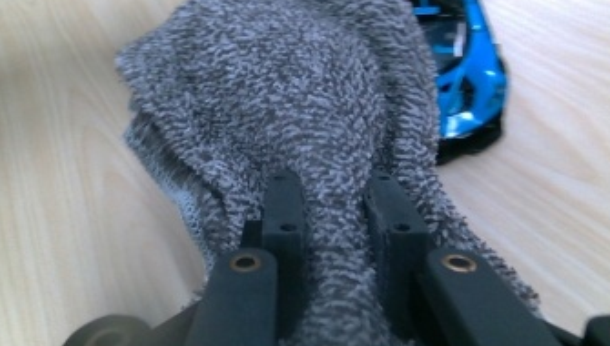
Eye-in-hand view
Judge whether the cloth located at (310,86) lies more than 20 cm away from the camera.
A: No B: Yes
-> A
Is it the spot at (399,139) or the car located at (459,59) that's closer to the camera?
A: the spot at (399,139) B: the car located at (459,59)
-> A
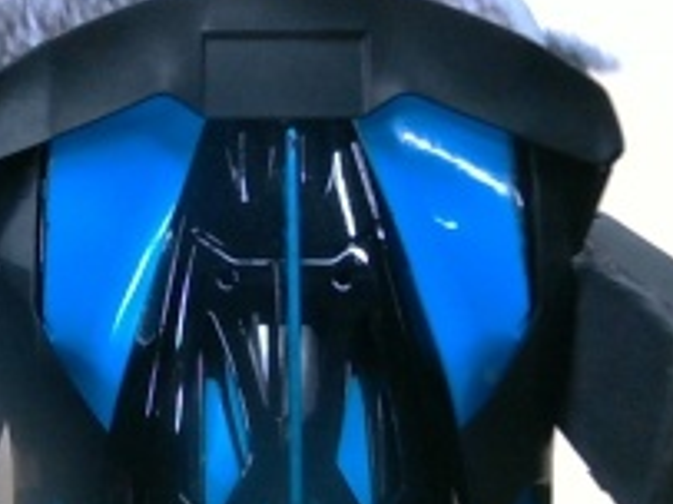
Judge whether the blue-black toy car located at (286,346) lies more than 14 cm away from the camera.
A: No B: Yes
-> A
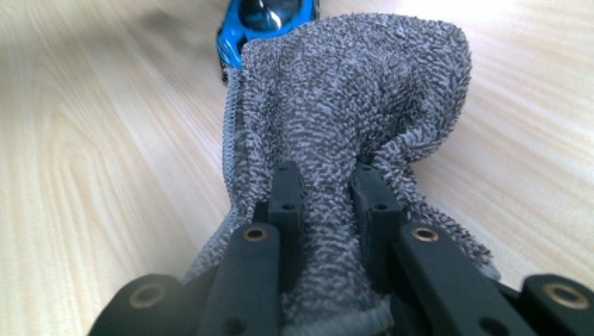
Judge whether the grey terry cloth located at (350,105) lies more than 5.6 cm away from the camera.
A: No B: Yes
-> B
